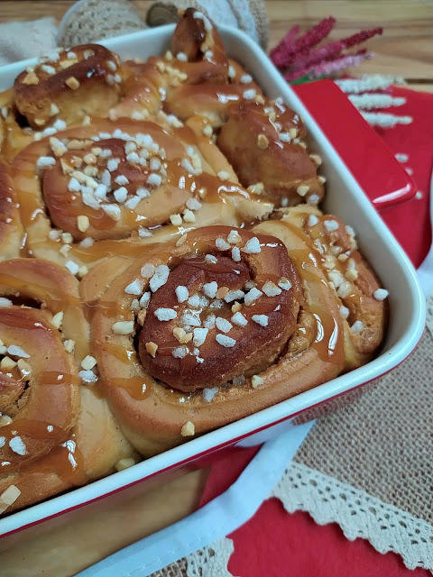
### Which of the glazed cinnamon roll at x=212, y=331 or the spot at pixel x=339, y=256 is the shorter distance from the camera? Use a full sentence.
Weighing the glazed cinnamon roll at x=212, y=331 against the spot at pixel x=339, y=256 for camera distance, the nearer is the glazed cinnamon roll at x=212, y=331.

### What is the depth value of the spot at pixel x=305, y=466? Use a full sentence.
The distance between the lens and the spot at pixel x=305, y=466 is 32.3 centimeters.

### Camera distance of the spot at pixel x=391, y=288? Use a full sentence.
The spot at pixel x=391, y=288 appears at a camera distance of 31.5 centimeters.

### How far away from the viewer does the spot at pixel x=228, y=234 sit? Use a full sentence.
As far as I can tell, the spot at pixel x=228, y=234 is 29.8 centimeters from the camera.

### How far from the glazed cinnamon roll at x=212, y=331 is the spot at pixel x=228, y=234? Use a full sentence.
The direct distance between the spot at pixel x=228, y=234 and the glazed cinnamon roll at x=212, y=331 works out to 4.2 centimeters.

